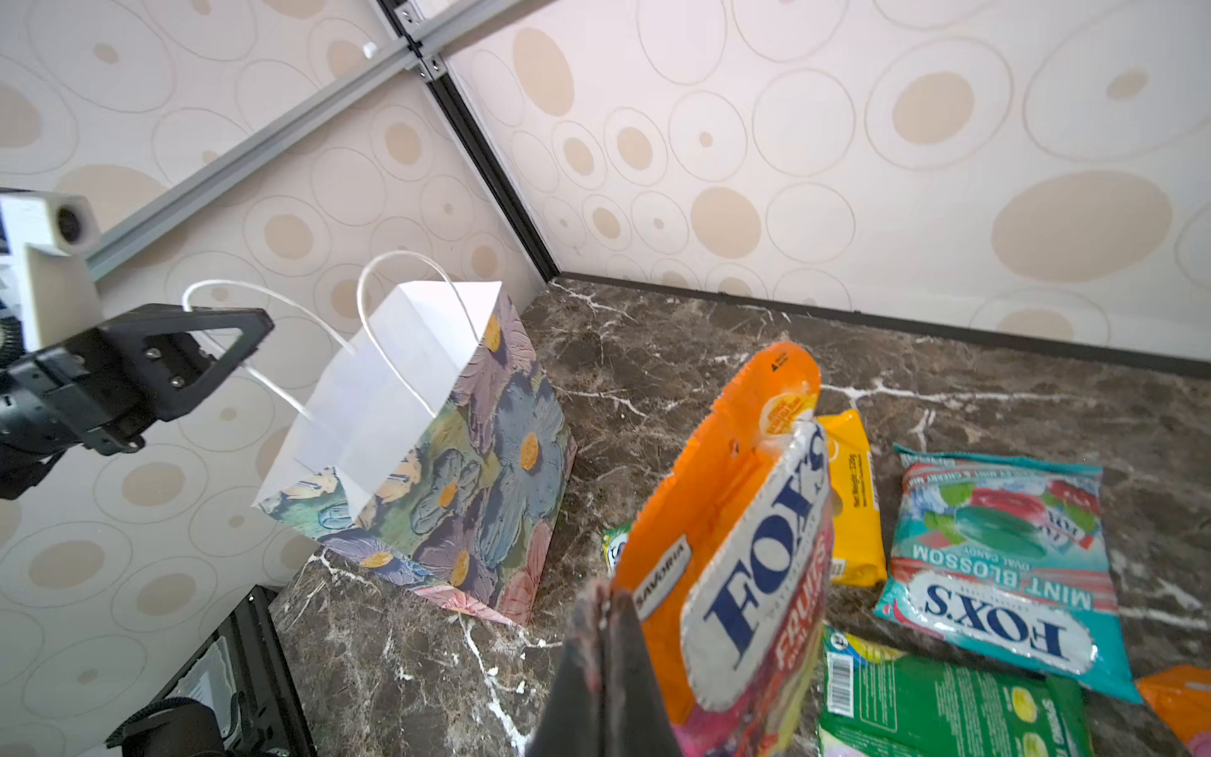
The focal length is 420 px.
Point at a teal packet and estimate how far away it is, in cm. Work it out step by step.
Location: (998, 581)
Endpoints: (1007, 662), (1034, 460)
Span in the image = sqrt((1034 - 1007)^2 + (662 - 460)^2) = 204 px
True span ≈ 14.7 cm
Distance from the camera = focal length * true span / span in the image = 420 * 14.7 / 204 = 30.3 cm
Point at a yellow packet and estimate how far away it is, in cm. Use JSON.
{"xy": [859, 561], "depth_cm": 31.2}
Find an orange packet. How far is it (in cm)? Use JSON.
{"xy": [729, 547], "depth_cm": 11.2}
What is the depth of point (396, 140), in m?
0.684
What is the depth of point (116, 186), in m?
0.486
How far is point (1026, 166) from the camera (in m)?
0.357
